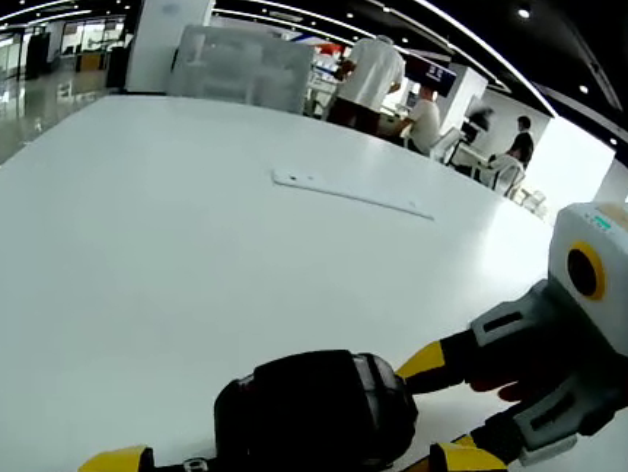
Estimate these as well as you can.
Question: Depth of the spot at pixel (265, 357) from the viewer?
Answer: 17.9 centimeters.

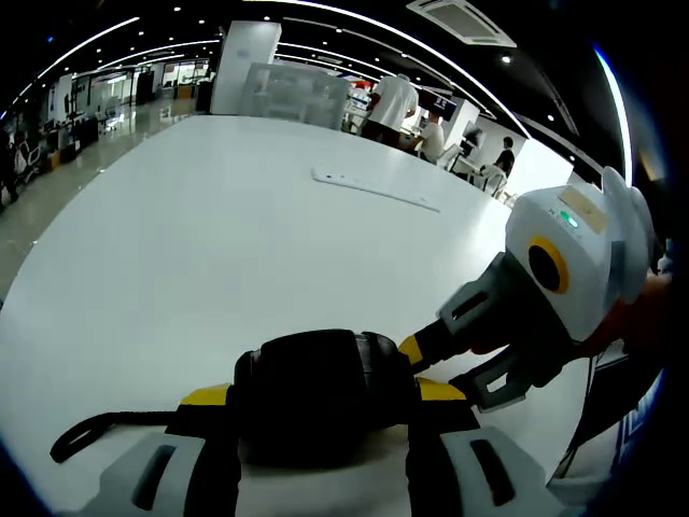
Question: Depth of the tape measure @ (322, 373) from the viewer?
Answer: 7.0 centimeters.

